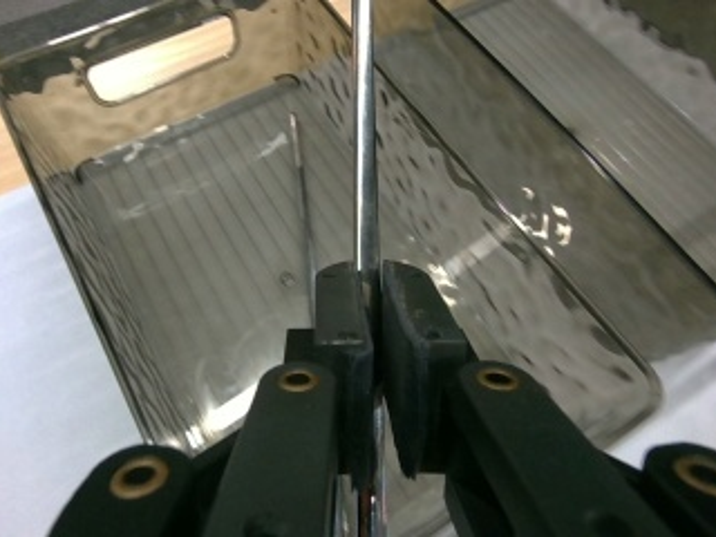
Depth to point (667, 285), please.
~19.8 centimeters
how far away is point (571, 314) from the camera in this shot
~18.5 centimeters
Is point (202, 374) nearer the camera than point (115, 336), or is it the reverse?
Point (115, 336)
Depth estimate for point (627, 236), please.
~20.5 centimeters
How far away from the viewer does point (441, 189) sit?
~22.2 centimeters
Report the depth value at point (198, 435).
~21.6 centimeters
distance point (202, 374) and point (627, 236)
~19.6 centimeters
